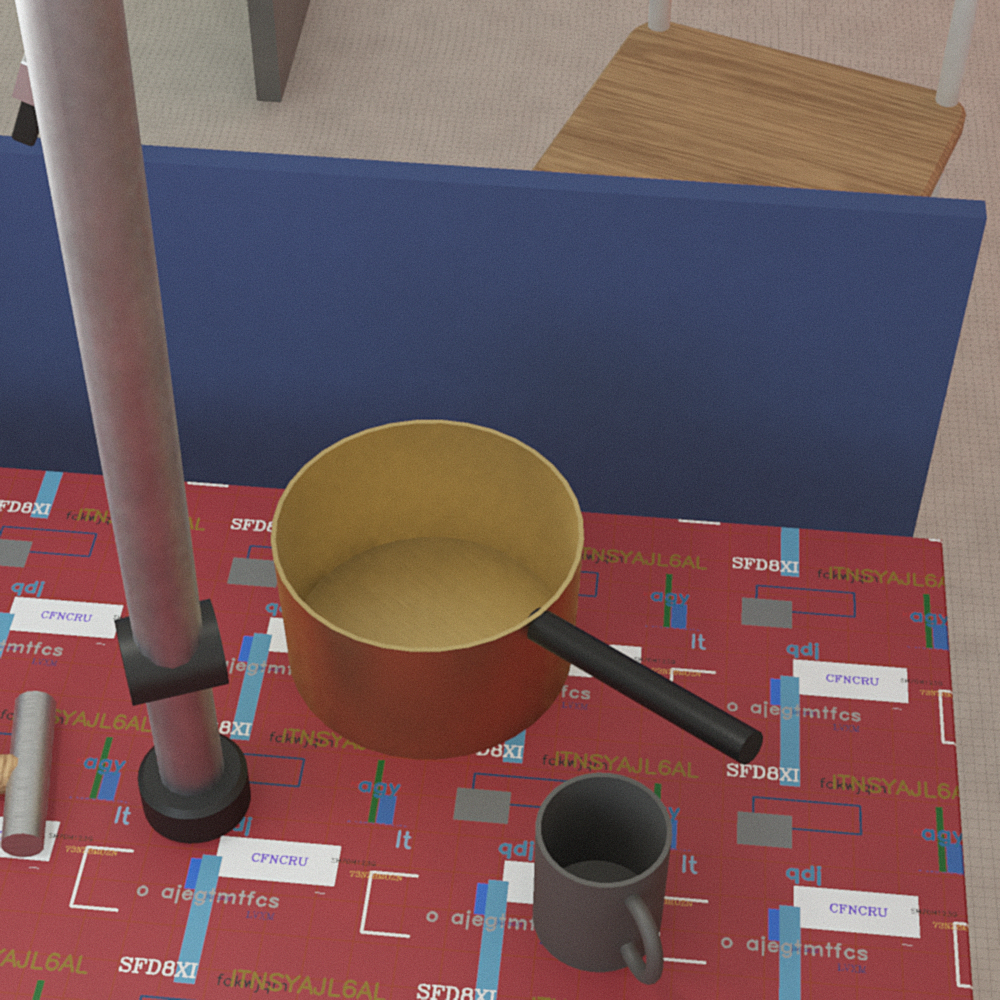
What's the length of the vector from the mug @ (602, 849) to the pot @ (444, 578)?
0.25 meters
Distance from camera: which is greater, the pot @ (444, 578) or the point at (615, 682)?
the pot @ (444, 578)
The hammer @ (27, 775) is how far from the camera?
1.28 meters
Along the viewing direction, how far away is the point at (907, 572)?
1.44 meters
